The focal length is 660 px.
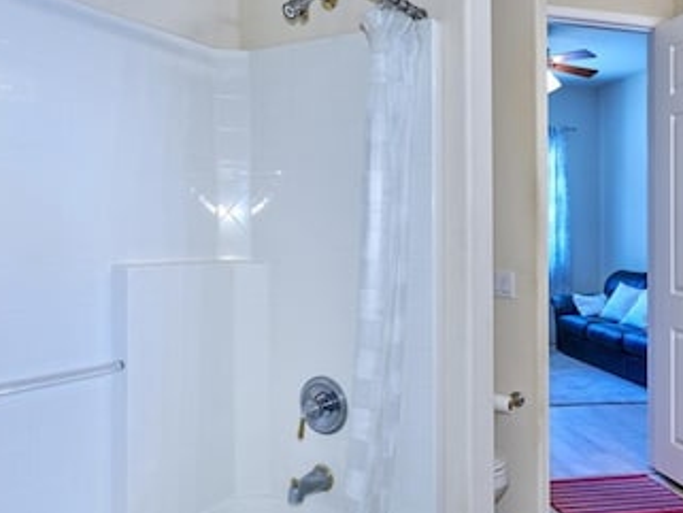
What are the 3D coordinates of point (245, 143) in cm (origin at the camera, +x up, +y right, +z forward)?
(37, -30, 213)

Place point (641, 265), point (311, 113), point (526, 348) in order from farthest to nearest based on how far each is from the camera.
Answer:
1. point (641, 265)
2. point (526, 348)
3. point (311, 113)

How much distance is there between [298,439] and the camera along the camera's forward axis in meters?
2.03

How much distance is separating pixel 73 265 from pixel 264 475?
0.87 metres

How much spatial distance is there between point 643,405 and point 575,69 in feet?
8.68

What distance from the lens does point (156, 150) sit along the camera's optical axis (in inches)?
76.3

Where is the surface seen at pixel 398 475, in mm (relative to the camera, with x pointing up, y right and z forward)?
(-597, 161, 1815)

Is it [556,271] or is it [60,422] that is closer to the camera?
[60,422]

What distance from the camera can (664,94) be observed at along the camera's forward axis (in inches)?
124

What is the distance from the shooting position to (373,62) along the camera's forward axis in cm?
173

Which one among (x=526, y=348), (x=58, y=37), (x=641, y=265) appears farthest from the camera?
(x=641, y=265)

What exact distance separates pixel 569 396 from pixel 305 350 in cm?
370

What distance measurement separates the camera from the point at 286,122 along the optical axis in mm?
2057

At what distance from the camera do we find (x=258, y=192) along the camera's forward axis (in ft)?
6.94

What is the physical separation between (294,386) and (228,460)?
1.01 ft

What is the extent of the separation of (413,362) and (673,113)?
215cm

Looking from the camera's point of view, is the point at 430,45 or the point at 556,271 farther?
the point at 556,271

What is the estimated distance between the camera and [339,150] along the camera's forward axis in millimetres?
1958

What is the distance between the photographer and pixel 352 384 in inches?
71.5

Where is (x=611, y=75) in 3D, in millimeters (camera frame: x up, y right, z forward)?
(1949, 2912, 6826)

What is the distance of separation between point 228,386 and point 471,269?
86 centimetres

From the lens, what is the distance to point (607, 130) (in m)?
7.26

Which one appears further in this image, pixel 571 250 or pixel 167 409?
pixel 571 250
